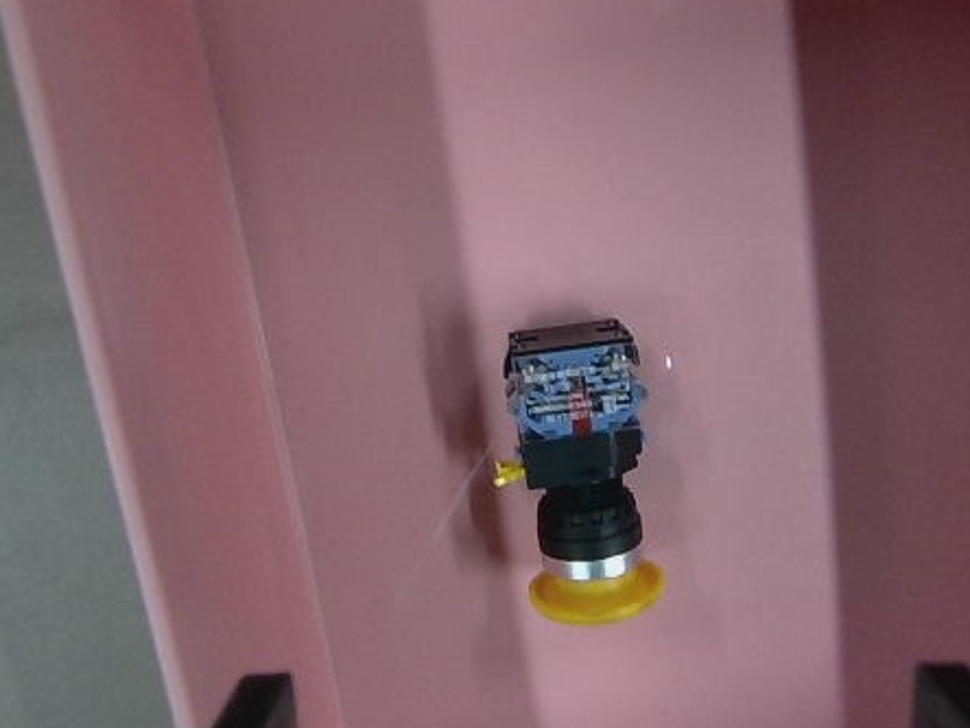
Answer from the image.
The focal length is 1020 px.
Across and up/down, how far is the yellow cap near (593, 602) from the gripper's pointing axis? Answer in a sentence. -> To line the gripper up with the yellow cap near (593, 602) in its own frame, it should move 0.6cm to the right and 2.7cm down.
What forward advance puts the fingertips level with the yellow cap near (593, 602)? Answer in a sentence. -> Moving straight along its axis, the tool tip reaches the level of the yellow cap near (593, 602) after 10.8cm.
